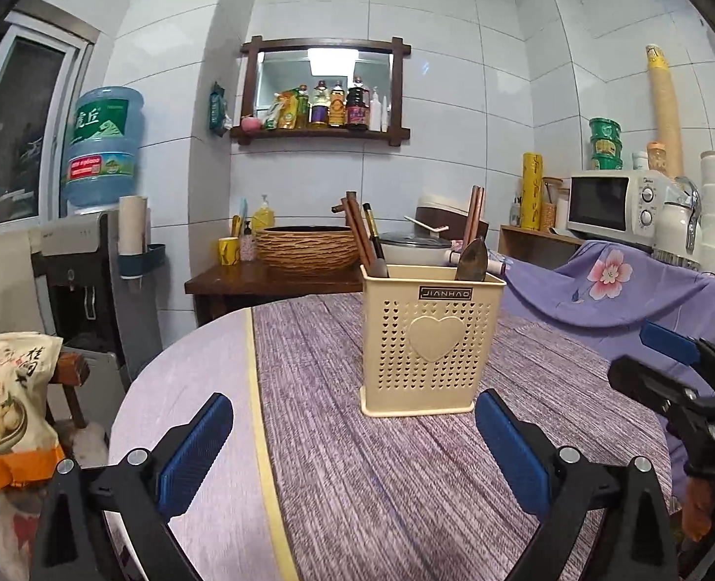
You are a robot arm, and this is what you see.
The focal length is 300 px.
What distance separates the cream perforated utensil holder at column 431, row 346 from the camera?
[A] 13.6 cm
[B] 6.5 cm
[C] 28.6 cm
C

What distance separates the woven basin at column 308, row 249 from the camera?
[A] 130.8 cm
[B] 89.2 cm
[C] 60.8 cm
B

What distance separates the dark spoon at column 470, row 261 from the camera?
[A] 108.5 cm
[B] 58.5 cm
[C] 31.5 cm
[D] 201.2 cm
C

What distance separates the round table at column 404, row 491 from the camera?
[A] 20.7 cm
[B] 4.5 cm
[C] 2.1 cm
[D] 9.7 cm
A

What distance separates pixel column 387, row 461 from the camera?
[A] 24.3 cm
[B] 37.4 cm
A

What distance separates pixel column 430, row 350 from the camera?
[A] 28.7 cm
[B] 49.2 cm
A

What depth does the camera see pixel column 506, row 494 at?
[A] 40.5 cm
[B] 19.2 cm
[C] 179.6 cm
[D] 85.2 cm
B

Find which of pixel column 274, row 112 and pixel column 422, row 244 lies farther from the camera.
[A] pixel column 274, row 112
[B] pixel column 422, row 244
A

